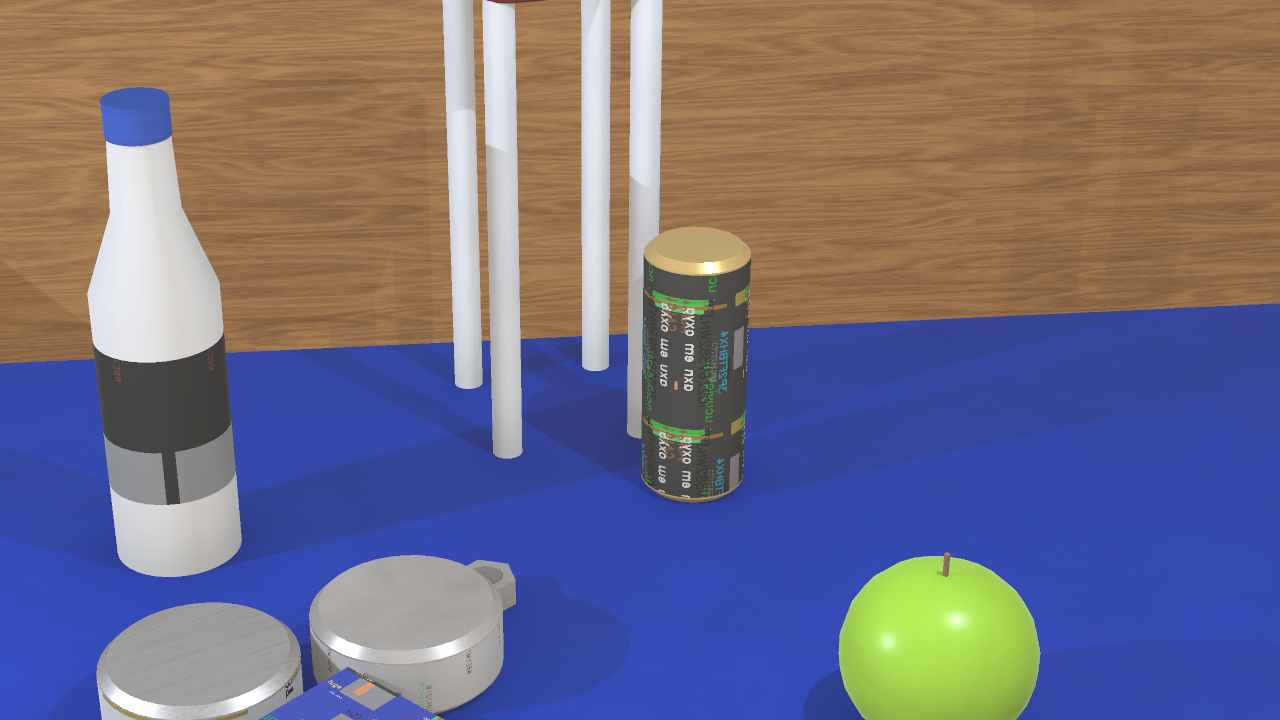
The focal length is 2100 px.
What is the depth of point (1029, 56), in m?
1.39
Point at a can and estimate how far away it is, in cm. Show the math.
Pixel: (411, 629)
Edge pixels: (312, 603), (503, 652)
Apparent size = √((503 - 312)² + (652 - 603)²) = 197 px
Physical size ≈ 8.7 cm
Depth = focal length × physical size / apparent size = 2100 × 8.7 / 197 = 92.7 cm
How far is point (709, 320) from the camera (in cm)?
102.7
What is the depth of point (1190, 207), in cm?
145.5
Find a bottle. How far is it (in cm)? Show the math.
Pixel: (160, 357)
Edge pixels: (133, 87), (182, 575)
Apparent size = √((182 - 133)² + (575 - 87)²) = 490 px
Physical size ≈ 23.6 cm
Depth = focal length × physical size / apparent size = 2100 × 23.6 / 490 = 101.1 cm
